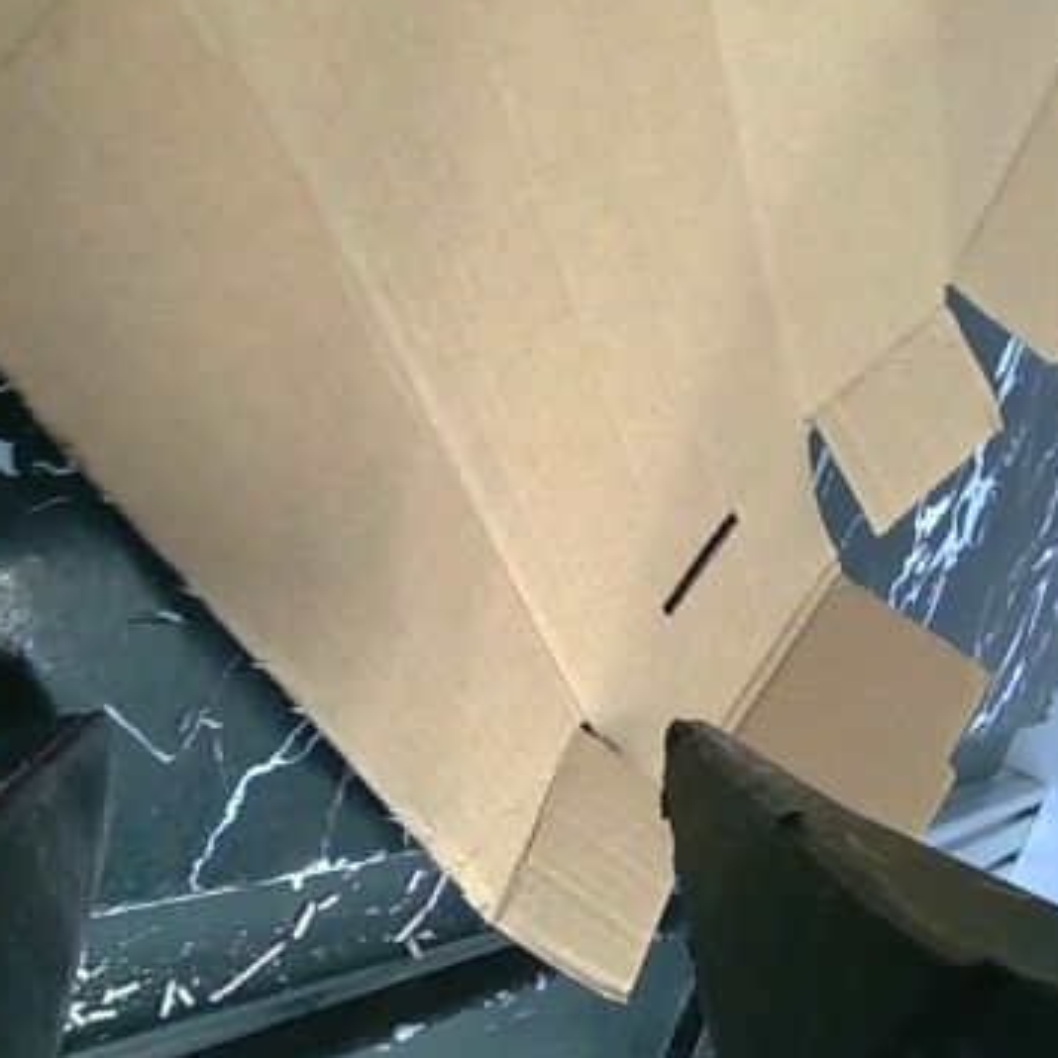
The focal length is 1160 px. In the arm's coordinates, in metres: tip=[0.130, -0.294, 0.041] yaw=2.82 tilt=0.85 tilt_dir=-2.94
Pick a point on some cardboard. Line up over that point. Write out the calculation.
Cardboard: pixel (432, 230)
Where the gripper would land: (273, 683)
Offset right in the picture ≈ 0.040 m
Offset up in the picture ≈ 0.055 m
Picture right, in the arm's axes = (cos(yaw), sin(yaw)) = (cos(2.82), sin(2.82)) = (-0.949, 0.316)
Picture up, in the arm's axes = (-sin(yaw), cos(yaw)) = (-0.316, -0.949)
Move = offset right × picture right + offset up × picture up = 0.040 × (-0.949, 0.316) + 0.055 × (-0.316, -0.949) = (-0.055, -0.040) m
Goal = tip + move = (0.130, -0.294) + (-0.055, -0.040) = (0.075, -0.334) m
Length of the move = √((-0.055)² + (-0.040)²) = 0.068 m
Lined up to begin with (within 0.02 m)? 0.068 ≥ 0.02, so no
